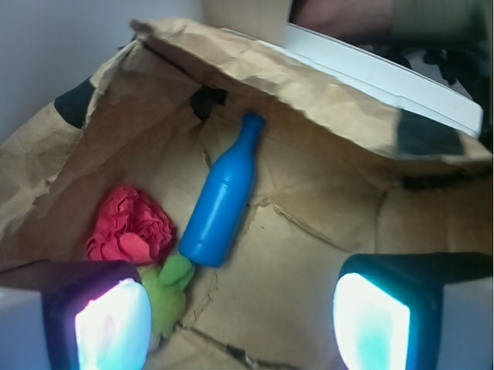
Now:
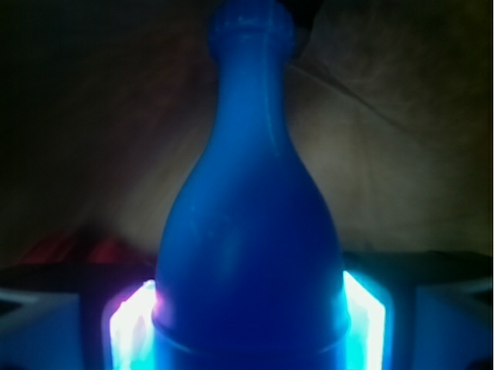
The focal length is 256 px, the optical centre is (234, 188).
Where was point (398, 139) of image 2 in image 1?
[277, 146]
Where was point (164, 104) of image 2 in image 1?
[161, 146]
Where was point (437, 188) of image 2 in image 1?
[300, 166]
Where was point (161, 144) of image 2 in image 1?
[161, 166]
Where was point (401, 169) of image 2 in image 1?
[281, 160]
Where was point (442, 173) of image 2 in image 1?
[301, 159]
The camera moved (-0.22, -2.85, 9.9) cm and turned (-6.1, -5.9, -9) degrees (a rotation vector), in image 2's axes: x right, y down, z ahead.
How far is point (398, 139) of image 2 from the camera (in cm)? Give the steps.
In image 1: (277, 146)
Lens distortion: too large to triangulate
Estimated depth ≈ 9.5 cm
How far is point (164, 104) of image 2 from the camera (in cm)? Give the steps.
In image 1: (161, 146)
Lens distortion: small
With the camera's turn undone = (161, 146) rotated by (6.1, 5.9, 9) degrees = (197, 110)
Parallax in x = 197 − 164 = 33 px
Pixels from centre = 197 − 234 = -37 px
Depth = (focal length × move right − pixels from centre × move ahead) ÷ parallax = (256 × (-0.22) − (-37) × 9.9) ÷ 33 = (-56.32 − (-366.3)) ÷ 33 = 309.98 ÷ 33 = 9.4 cm
